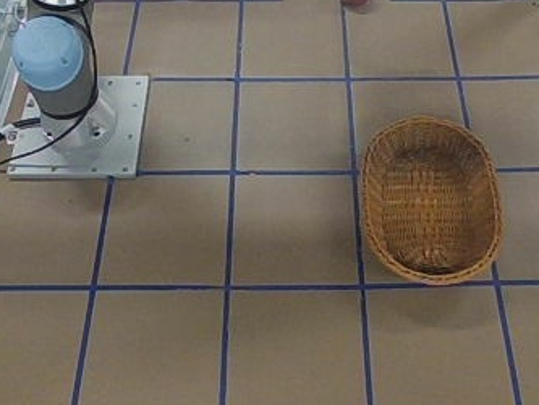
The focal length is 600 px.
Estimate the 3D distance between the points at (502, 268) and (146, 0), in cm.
99.2
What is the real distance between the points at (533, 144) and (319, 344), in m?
0.600
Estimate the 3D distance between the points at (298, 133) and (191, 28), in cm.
38.6
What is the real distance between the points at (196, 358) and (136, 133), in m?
0.482
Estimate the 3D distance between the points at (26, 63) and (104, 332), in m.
0.478
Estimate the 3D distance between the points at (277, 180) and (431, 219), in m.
0.303
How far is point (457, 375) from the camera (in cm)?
98.2
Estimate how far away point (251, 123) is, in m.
1.235
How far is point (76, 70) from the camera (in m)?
1.042
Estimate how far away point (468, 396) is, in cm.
96.4
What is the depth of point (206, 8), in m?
1.402
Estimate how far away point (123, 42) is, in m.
1.350
